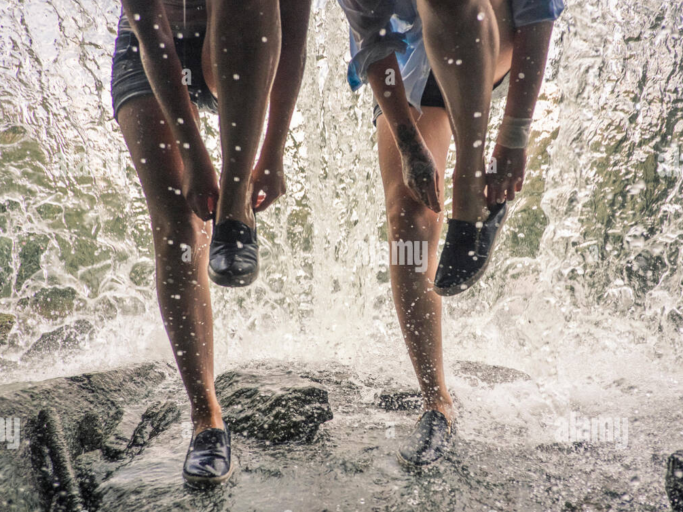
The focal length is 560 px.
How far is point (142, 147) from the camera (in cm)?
106.0
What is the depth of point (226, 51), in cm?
95.0
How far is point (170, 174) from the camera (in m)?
1.072
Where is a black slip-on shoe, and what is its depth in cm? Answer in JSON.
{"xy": [468, 252], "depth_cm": 107.1}
